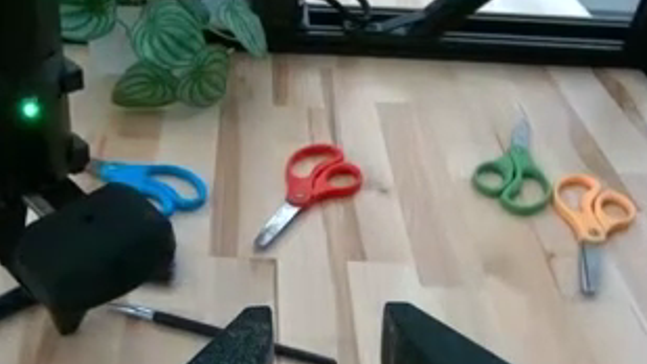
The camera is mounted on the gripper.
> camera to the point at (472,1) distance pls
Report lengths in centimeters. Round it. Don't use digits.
sixty-four centimetres
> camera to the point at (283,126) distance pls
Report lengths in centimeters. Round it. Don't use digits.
fifty-five centimetres
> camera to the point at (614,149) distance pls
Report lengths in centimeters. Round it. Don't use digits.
fifty-seven centimetres
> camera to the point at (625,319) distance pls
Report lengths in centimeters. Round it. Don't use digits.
forty-two centimetres
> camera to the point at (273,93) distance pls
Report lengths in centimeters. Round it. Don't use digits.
fifty-nine centimetres
